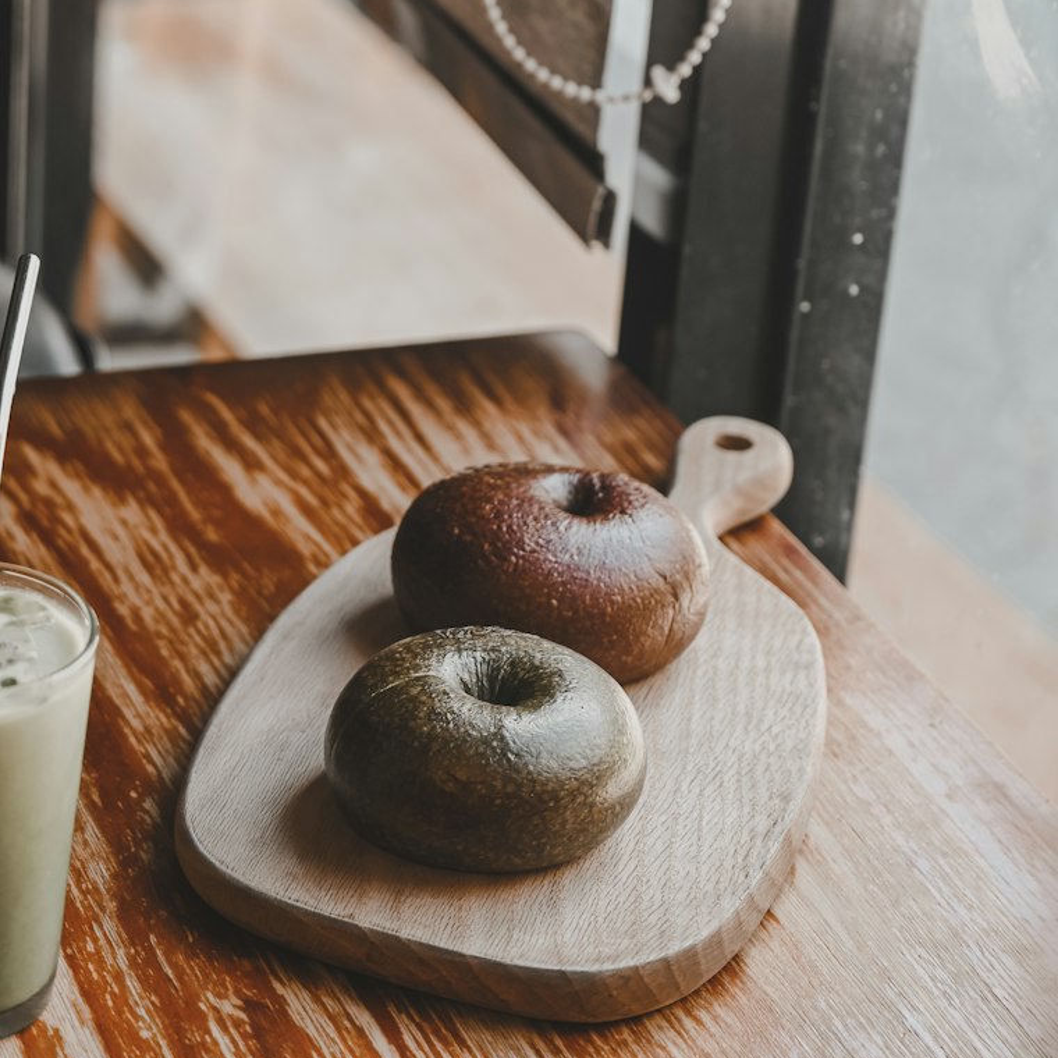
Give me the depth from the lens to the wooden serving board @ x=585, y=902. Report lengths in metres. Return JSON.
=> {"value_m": 1.017}
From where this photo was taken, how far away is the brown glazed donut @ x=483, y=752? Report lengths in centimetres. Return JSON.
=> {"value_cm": 100.6}
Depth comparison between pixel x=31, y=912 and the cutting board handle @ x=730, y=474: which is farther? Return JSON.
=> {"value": "cutting board handle @ x=730, y=474"}
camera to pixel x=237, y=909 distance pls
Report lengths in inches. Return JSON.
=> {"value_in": 40.2}
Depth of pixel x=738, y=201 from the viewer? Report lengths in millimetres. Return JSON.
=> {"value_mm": 1404}
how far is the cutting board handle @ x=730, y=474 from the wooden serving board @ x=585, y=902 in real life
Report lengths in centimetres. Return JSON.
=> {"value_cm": 29.5}
